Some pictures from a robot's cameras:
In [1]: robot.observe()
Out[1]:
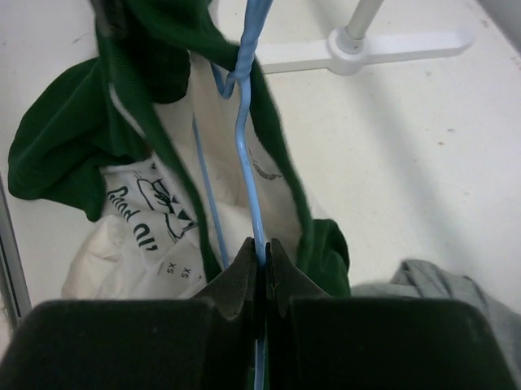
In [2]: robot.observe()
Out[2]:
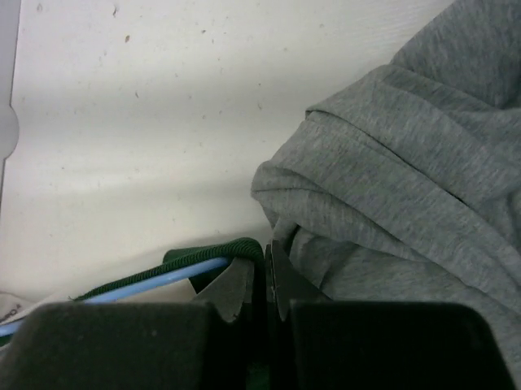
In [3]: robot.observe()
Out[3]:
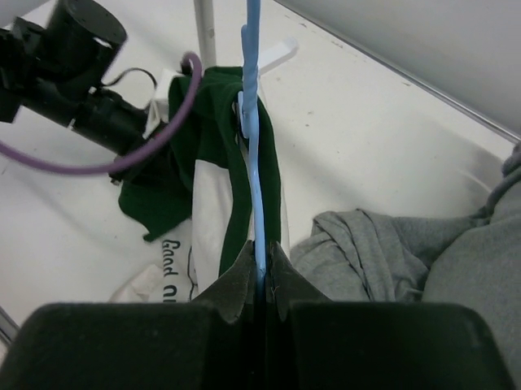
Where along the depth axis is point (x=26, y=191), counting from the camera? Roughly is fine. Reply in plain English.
Its depth is about 47 cm.
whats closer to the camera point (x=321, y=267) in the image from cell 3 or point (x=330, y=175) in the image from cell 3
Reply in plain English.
Should be point (x=321, y=267) in the image from cell 3.
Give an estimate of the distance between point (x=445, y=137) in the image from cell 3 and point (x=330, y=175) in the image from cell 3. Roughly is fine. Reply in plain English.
Best guess: 22 cm.
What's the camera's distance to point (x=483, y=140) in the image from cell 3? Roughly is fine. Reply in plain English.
Looks like 54 cm.
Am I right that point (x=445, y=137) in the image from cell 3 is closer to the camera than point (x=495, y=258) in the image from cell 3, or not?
no
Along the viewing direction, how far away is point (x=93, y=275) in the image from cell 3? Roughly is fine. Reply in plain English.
Approximately 42 cm.
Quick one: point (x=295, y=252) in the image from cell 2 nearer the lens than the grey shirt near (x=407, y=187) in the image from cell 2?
no
